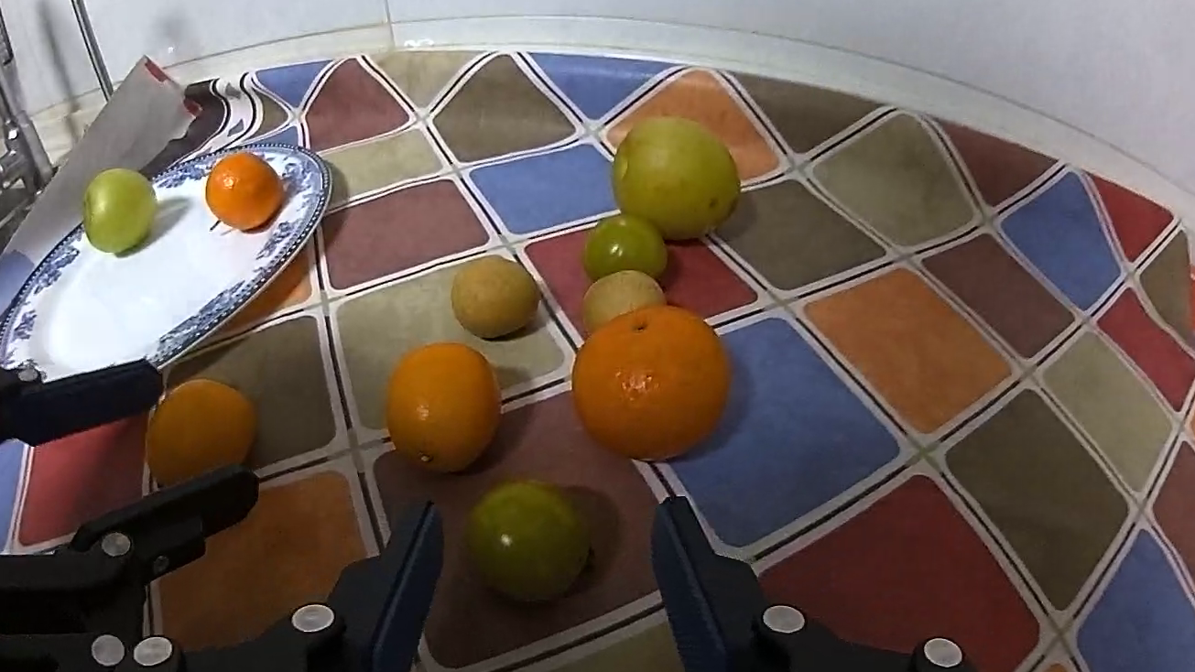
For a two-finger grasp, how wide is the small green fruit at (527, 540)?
1.1 in, roughly.

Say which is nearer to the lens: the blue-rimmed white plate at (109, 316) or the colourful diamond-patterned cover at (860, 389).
The colourful diamond-patterned cover is nearer the lens.

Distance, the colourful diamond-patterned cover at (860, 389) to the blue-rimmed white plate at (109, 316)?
That's roughly 12.8 in.

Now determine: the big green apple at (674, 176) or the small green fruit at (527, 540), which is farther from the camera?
The big green apple, it's more distant.

